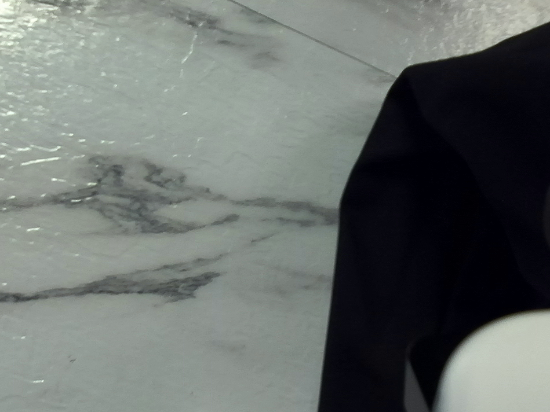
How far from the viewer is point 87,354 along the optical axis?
30.0 centimetres

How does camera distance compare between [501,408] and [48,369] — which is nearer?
[501,408]

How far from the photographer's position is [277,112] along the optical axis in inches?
12.51

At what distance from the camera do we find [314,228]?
1.041 feet

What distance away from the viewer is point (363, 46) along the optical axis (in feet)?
1.069

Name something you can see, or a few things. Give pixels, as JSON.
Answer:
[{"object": "shirt", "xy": [516, 105]}]

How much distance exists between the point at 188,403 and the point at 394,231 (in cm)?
12.8

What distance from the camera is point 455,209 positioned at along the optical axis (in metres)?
0.288

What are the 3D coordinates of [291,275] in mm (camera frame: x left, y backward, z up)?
(-9, -315, -35)

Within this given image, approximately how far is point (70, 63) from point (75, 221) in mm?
76

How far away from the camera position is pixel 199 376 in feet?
1.003

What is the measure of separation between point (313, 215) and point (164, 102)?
94 mm

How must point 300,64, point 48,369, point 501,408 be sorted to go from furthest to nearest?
point 300,64, point 48,369, point 501,408

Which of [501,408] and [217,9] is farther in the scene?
[217,9]

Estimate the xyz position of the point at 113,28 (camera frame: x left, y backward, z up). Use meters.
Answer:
(0.078, -0.308, 0.087)

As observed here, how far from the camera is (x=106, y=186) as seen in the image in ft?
0.998

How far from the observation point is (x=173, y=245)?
0.307 m

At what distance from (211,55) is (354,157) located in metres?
0.091
